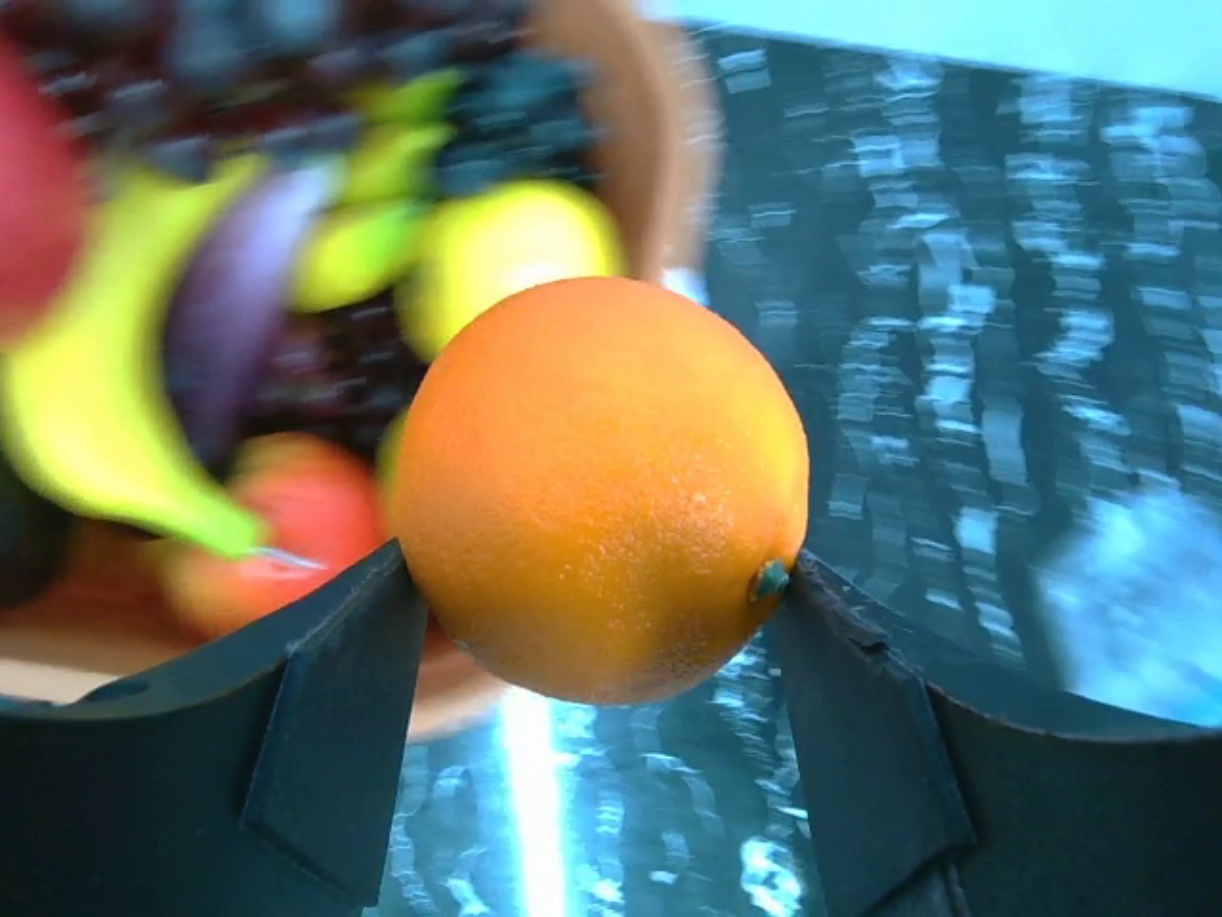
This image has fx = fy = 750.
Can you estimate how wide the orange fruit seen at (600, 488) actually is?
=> 68 millimetres, roughly.
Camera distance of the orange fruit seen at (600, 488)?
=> 109 millimetres or so.
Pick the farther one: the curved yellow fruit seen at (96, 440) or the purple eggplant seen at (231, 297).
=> The purple eggplant, it's more distant.
